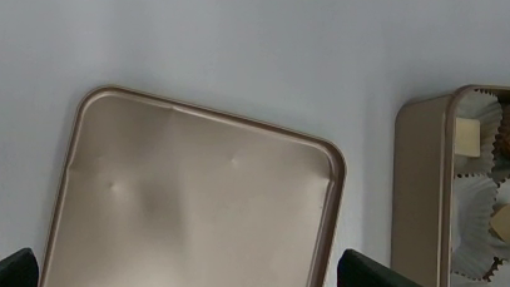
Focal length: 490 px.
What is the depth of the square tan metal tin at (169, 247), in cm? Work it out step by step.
Physical span ≈ 18.9 cm
Endpoints: (52, 222), (322, 280)
Span in the image = sqrt((322 - 52)^2 + (280 - 222)^2) = 276 px
Distance from the camera = focal length * physical span / span in the image = 490 * 18.9 / 276 = 33.6 cm
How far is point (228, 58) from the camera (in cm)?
33.1
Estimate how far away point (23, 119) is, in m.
0.306
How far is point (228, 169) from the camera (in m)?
0.334
